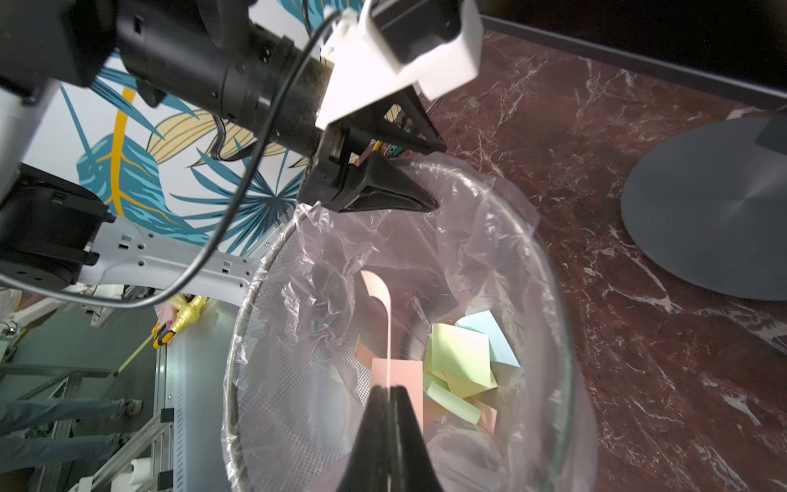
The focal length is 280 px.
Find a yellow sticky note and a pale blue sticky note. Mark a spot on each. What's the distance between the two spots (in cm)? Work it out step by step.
Yellow sticky note: pixel (463, 388), depth: about 29.8 cm
Pale blue sticky note: pixel (482, 323), depth: about 28.9 cm
Gap across the image: about 7.0 cm
Depth gap = 29.8 - 28.9 = 0.9 cm
Straight-line distance = sqrt(gap across the image^2 + depth gap^2) = sqrt(7.0^2 + 0.9^2) = 7.1 cm
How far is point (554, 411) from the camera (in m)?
0.112
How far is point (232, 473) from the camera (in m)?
0.174
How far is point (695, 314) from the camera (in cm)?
28.7
